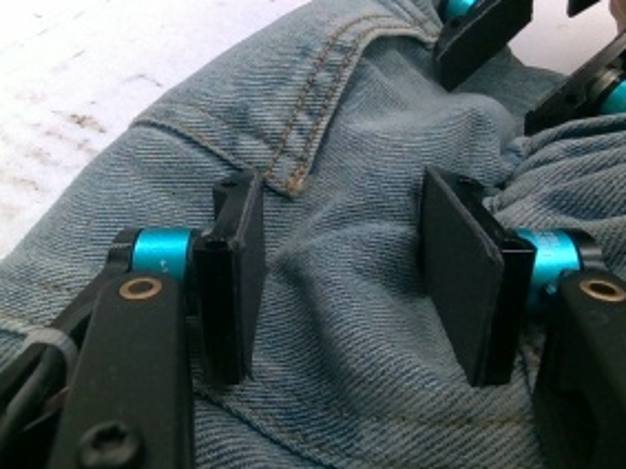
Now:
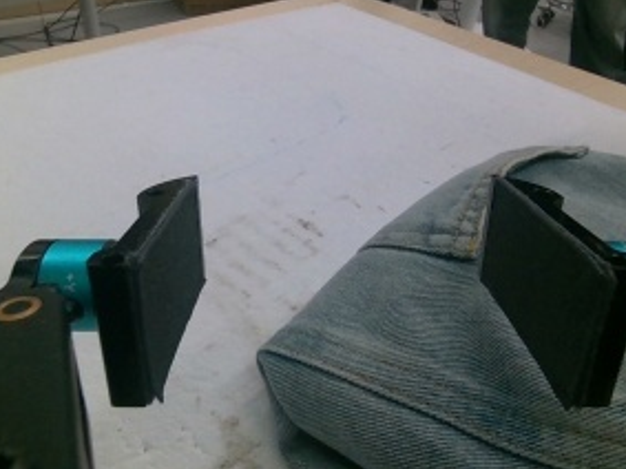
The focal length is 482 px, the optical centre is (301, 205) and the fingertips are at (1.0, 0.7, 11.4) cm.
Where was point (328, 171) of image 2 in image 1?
[118, 47]
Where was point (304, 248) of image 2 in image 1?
[76, 153]
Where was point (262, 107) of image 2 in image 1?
out of view
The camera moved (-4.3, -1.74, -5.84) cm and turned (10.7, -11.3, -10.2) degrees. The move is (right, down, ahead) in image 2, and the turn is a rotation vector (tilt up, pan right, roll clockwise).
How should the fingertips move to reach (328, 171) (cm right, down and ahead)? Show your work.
Same point in image 1: (118, 47)
Lens distortion: small
With the camera's turn undone = (118, 47) rotated by (-10.7, 11.3, 10.2) degrees = (246, 128)
Parallax in x = 246 - 328 = -82 px
Pixels from centre = 246 - 301 = -55 px
Depth = (focal length * move right - pixels from centre * move ahead) / parallax = (482 * (-4.3) - (-55) * (-5.84)) / (-82) = (-2072.6 - 321.2) / (-82) = -2393.8 / (-82) = 29.2 cm
Right of the camera = (x - centre x) * depth / focal length = (328 - 301) * 29.2 / 482 = 1.6 cm
Down from the camera = (y - centre y) * depth / focal length = (171 - 205) * 29.2 / 482 = -2.1 cm
Offset = (right, down, depth) - fingertips = (1.6, -2.1, 29.2) - (1.0, 0.7, 11.4) = (0.6, -2.8, 17.8) cm
Would closing now pinch that exact spot? no
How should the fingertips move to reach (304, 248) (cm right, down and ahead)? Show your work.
Same point in image 1: (76, 153)
Lens distortion: small
With the camera's turn undone = (76, 153) rotated by (-10.7, 11.3, 10.2) degrees = (188, 215)
Parallax in x = 188 - 304 = -116 px
Pixels from centre = 188 - 301 = -113 px
Depth = (focal length * move right - pixels from centre * move ahead) / parallax = (482 * (-4.3) - (-113) * (-5.84)) / (-116) = (-2072.6 - 659.92) / (-116) = -2732.52 / (-116) = 23.6 cm
Right of the camera = (x - centre x) * depth / focal length = (304 - 301) * 23.6 / 482 = 0.1 cm
Down from the camera = (y - centre y) * depth / focal length = (248 - 205) * 23.6 / 482 = 2.1 cm
Offset = (right, down, depth) - fingertips = (0.1, 2.1, 23.6) - (1.0, 0.7, 11.4) = (-0.9, 1.4, 12.2) cm
Would closing now pinch that exact spot? no
